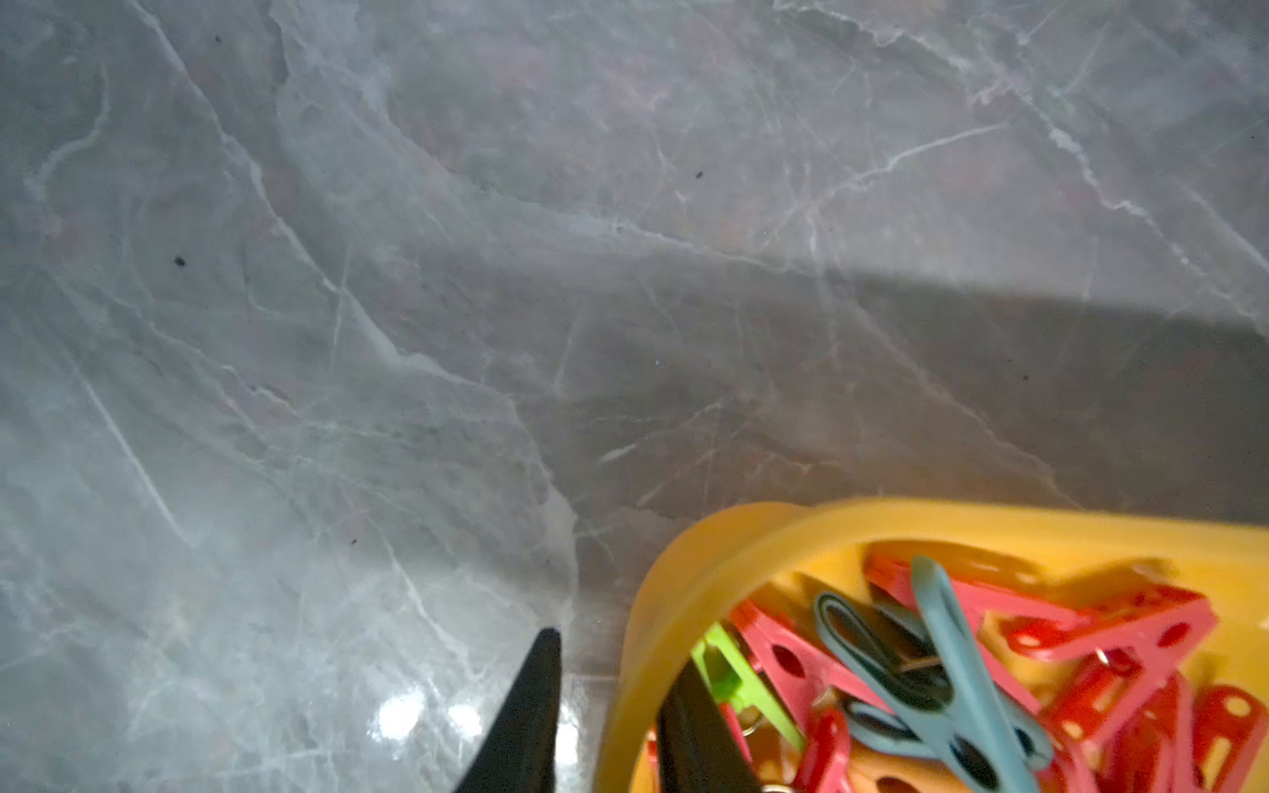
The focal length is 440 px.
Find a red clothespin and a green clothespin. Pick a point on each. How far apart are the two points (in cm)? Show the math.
Red clothespin: at (800, 670), depth ≈ 11.1 cm
Green clothespin: at (742, 689), depth ≈ 11.1 cm
Difference in the image plane ≈ 1.5 cm
Depth difference = 11.1 − 11.1 = 0.0 cm
Straight-line distance = √(difference in the image plane² + depth difference²) = √(1.5² + 0.0²) = 1.5 cm
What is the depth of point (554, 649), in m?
0.085
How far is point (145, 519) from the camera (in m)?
0.129
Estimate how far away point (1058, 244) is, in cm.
14.6
